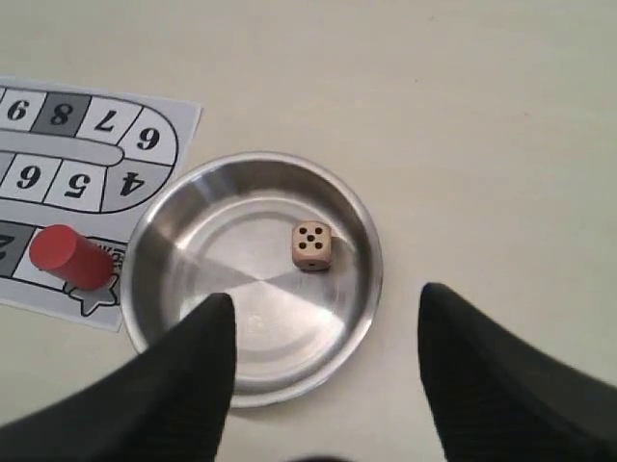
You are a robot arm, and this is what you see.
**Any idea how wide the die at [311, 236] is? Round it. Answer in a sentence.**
I'd estimate 3 centimeters.

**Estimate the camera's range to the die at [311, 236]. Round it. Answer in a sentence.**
I'd estimate 34 centimeters.

